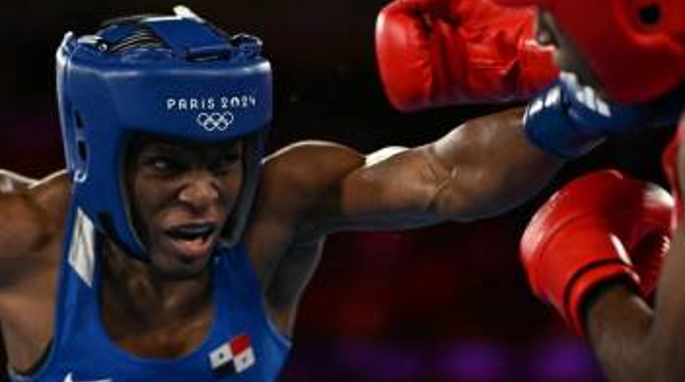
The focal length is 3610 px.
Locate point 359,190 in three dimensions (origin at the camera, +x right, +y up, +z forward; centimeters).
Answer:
(2, 0, 480)

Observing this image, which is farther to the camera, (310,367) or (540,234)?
(310,367)

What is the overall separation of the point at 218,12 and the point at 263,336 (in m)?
8.90

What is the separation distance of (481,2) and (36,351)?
0.77m

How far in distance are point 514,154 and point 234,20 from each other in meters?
9.18

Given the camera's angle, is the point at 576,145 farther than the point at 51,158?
No

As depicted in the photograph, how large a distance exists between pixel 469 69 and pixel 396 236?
7.53 metres

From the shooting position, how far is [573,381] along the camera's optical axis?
11.4 metres

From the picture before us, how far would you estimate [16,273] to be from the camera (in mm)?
4833

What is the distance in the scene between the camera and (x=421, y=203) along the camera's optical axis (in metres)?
4.70

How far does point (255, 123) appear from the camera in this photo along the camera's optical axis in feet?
15.1

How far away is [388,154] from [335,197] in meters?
0.09

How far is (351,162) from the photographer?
193 inches

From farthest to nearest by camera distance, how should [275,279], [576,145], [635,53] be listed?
[275,279], [576,145], [635,53]

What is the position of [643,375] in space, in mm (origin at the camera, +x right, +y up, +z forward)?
(287, -176, 3447)

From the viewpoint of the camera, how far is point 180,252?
4615 millimetres

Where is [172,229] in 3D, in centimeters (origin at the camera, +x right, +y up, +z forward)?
(-22, -5, 460)

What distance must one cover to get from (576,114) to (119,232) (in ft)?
2.62

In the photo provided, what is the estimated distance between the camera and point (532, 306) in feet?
38.6

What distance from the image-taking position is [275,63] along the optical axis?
42.8 feet

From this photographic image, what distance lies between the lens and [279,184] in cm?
490

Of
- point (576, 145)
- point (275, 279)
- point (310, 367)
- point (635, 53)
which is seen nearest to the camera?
point (635, 53)

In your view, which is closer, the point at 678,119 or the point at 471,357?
the point at 678,119
